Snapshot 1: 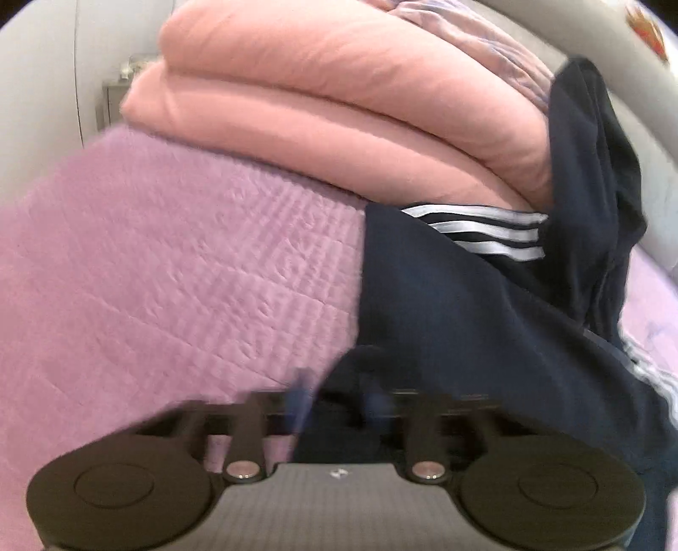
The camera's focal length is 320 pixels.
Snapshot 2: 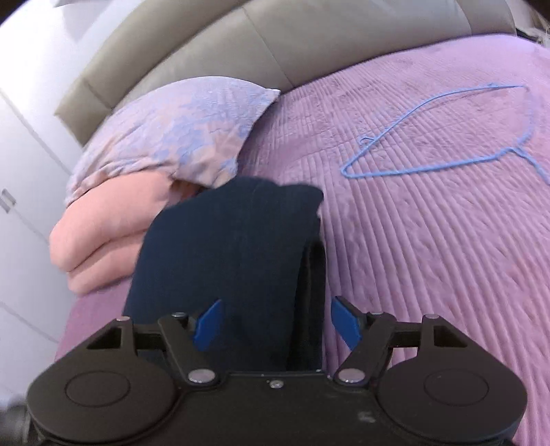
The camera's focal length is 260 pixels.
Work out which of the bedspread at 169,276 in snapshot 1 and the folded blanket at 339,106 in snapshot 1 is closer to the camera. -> The nearer one is the bedspread.
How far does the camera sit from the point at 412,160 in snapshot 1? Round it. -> That's 28 cm.
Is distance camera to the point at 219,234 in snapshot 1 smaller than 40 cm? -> Yep.
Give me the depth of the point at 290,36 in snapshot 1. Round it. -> About 23 cm.
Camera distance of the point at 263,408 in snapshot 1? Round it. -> I'd estimate 9 cm.
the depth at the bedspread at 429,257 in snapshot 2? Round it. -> It's roughly 20 cm from the lens.
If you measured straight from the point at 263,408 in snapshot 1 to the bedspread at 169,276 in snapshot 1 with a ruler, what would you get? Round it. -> ~15 cm
